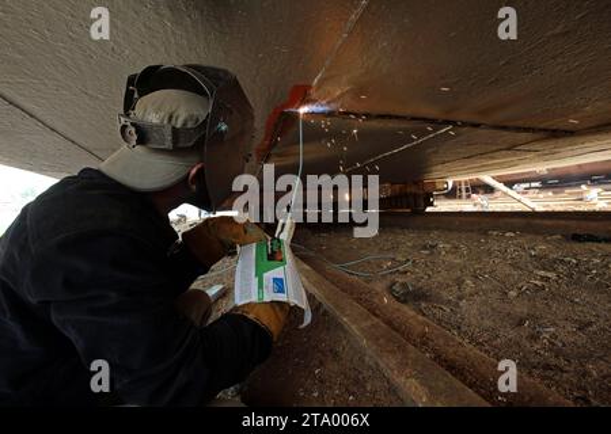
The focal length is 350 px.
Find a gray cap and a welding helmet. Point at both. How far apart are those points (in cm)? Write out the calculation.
Gray cap: at (159, 160), depth ≈ 77.2 cm
Welding helmet: at (182, 130), depth ≈ 75.8 cm
Offset across the image ≈ 8.3 cm
Depth offset = 77.2 − 75.8 = 1.4 cm
Distance = √(offset across the image² + depth offset²) = √(8.3² + 1.4²) = 8.4 cm
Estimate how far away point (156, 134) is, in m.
0.75
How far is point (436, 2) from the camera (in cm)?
75.6
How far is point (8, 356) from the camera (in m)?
0.70
